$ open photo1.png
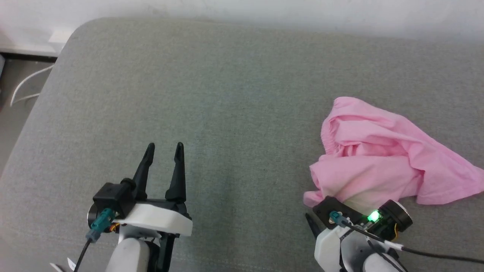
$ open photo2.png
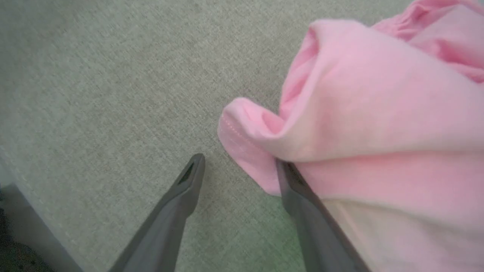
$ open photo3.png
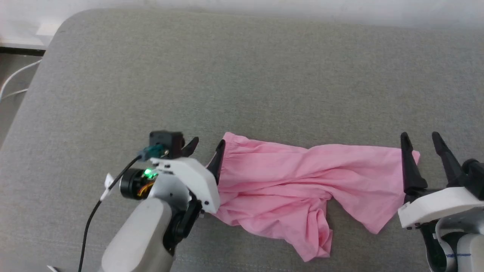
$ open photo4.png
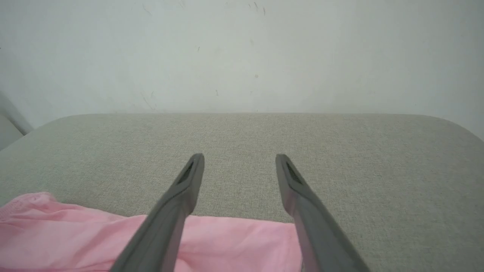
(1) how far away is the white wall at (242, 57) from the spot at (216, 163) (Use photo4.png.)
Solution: Estimated: 33.1 centimetres.
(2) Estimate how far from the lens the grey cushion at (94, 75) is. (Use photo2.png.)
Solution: Looks like 11.1 centimetres.
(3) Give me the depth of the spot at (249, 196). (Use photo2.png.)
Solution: Somewhere near 10.7 centimetres.
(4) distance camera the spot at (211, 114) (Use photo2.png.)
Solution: It's roughly 11.2 centimetres from the lens.
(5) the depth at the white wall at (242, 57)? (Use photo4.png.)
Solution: It's 49.4 centimetres away.
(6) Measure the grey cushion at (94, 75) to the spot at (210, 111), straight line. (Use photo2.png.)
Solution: The distance is about 7.4 centimetres.
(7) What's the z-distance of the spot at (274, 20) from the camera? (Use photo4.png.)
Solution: About 42.9 centimetres.
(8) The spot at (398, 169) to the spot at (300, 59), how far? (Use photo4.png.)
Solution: Roughly 33.2 centimetres in a straight line.
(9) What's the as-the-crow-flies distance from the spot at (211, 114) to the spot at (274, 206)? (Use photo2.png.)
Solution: It's about 6.5 centimetres.
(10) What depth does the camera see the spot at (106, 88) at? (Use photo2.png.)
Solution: It's about 11.1 centimetres away.
